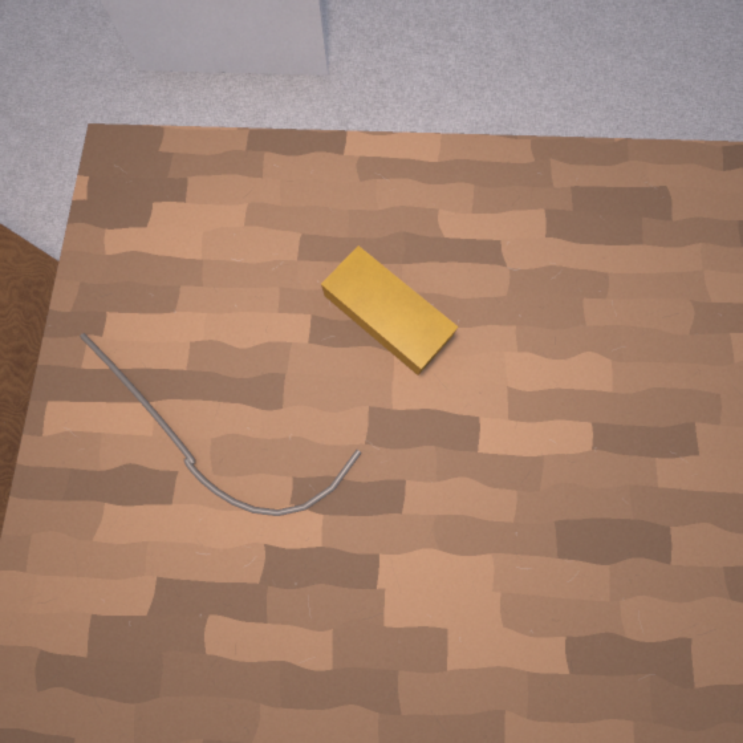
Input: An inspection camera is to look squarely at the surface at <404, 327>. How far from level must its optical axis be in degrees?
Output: 90
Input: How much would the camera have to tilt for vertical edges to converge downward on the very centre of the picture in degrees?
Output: 12
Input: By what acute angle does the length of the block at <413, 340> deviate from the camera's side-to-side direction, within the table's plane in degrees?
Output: 42
